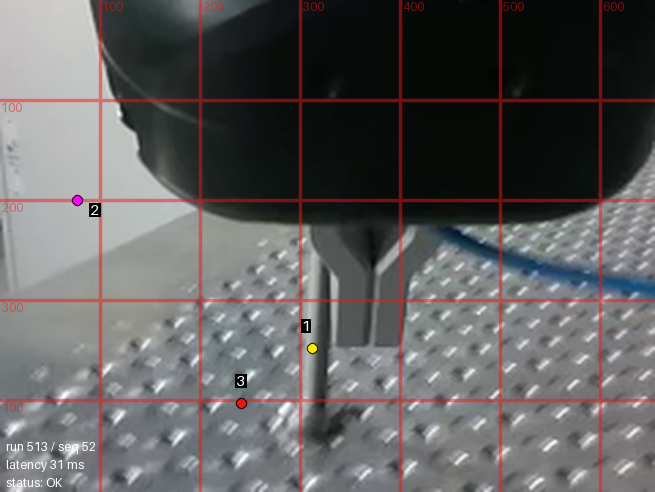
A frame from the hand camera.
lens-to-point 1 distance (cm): 22.8
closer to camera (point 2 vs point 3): point 3
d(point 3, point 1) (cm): 3.3
